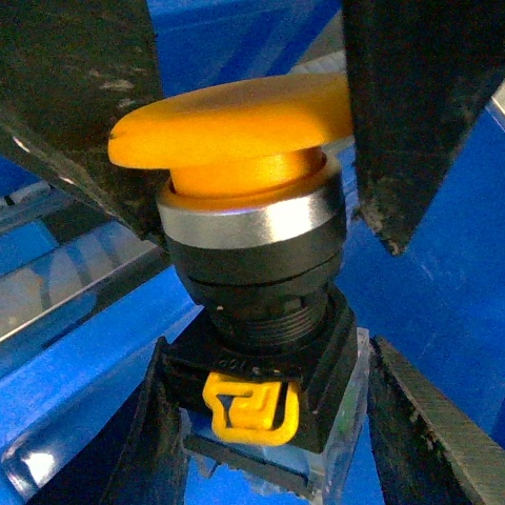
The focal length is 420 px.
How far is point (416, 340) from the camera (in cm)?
45.5
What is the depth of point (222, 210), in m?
0.061
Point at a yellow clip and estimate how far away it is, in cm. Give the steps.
Pixel: (250, 404)
Opposite edges: (207, 405), (299, 417)
Apparent size = sqrt((299 - 207)^2 + (417 - 405)^2) = 93 px
Real size: about 1.6 cm
Distance from the camera = focal length * real size / apparent size = 420 * 1.6 / 93 = 7.2 cm
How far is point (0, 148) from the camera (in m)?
0.061
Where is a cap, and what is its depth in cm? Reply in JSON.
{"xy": [236, 120], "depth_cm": 5.5}
